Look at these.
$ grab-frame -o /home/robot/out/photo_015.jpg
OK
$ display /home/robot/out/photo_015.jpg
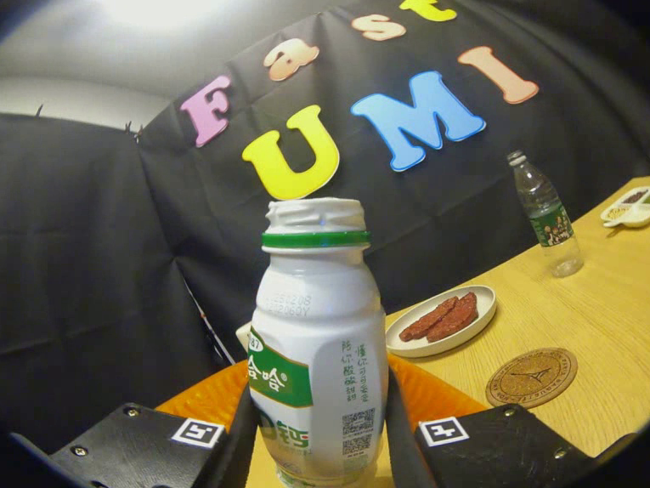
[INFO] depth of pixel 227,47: 110.4 cm.
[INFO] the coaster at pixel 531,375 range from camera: 16.3 cm.
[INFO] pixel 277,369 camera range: 8.5 cm.
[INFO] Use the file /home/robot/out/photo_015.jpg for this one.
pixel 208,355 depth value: 87.5 cm.
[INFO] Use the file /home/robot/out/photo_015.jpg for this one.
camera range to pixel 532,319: 24.8 cm.
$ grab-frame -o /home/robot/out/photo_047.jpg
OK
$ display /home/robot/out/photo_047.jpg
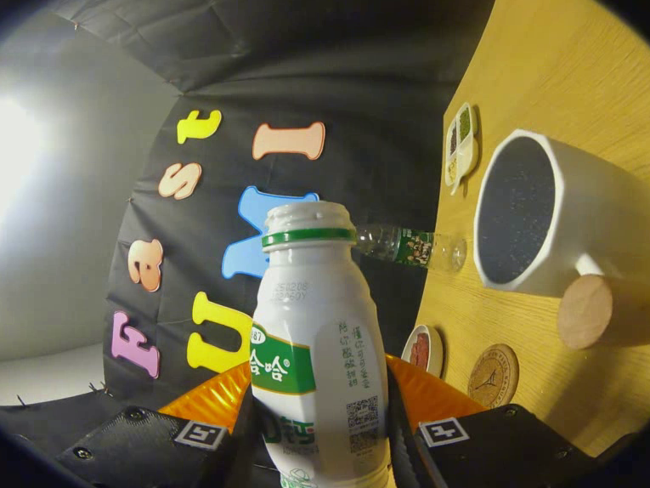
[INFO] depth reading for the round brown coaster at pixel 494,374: 19.4 cm.
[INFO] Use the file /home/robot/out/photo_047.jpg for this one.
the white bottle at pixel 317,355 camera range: 8.7 cm.
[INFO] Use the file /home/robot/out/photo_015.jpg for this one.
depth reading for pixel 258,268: 91.7 cm.
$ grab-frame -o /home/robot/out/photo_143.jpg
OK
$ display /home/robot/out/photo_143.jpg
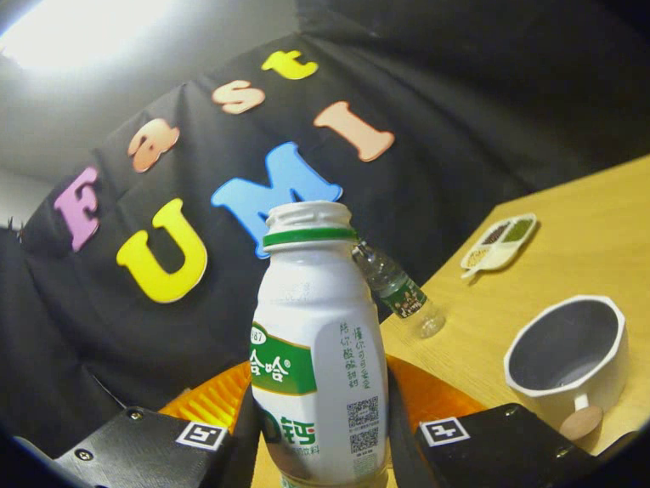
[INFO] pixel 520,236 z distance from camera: 40.7 cm.
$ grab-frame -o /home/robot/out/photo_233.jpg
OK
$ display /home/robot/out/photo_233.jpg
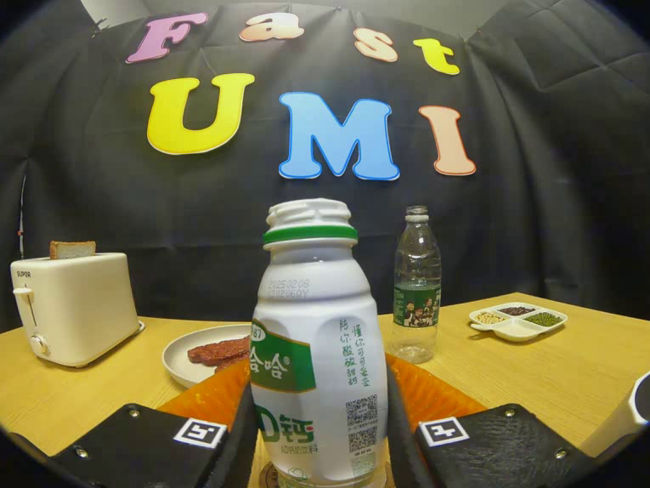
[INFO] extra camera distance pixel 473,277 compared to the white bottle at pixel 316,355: 70.9 cm.
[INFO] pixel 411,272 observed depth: 29.6 cm.
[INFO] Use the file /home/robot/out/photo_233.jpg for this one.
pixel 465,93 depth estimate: 83.1 cm.
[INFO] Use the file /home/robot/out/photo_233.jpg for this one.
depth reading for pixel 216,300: 63.4 cm.
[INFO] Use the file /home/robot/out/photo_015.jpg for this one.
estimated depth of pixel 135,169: 102.2 cm.
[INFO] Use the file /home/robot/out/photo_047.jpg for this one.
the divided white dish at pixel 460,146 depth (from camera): 45.5 cm.
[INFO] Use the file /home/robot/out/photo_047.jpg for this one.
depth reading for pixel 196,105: 113.9 cm.
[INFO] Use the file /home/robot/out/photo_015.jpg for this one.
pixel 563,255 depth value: 29.0 cm.
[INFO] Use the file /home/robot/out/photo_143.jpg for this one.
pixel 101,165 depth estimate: 86.5 cm.
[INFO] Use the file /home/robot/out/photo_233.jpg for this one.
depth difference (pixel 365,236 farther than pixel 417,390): 62.2 cm.
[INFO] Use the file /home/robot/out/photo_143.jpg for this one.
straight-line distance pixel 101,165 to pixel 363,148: 109.7 cm.
